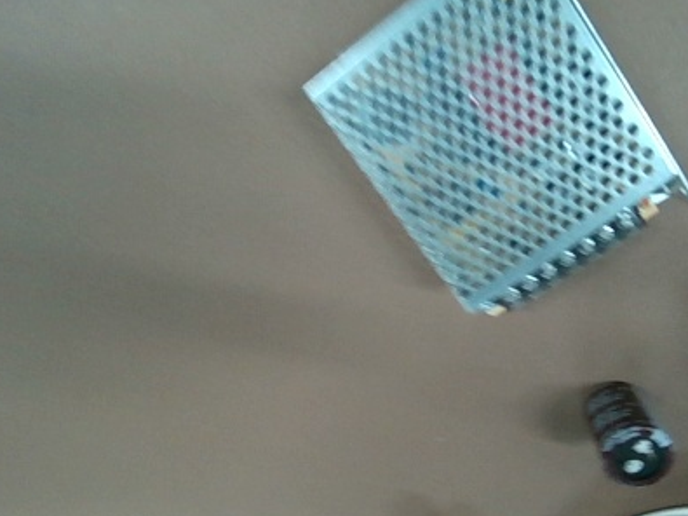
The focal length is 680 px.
<question>How far apart are point (347, 495) and point (467, 464) in real space, point to point? Give it in millimetres.</question>
<answer>~66 millimetres</answer>
<question>How far apart are point (60, 220) and point (472, 33) in real space, point to point? Give it in millimetres.</question>
<answer>~210 millimetres</answer>
<question>How far apart are point (288, 189) and point (67, 274) in real space, point to point? Give it in millimetres.</question>
<answer>~119 millimetres</answer>
<question>How far off is point (75, 79) from whoever took this picture? Give it in millimetres.</question>
<answer>314 millimetres or so.</answer>
<question>At what distance from the camera does point (288, 189) appear? Give it in millimetres.</question>
<answer>About 311 millimetres.</answer>
<question>Tell me the distance from the viewpoint to point (67, 274). Give it in millimetres.</question>
<answer>Estimated at 339 millimetres.</answer>
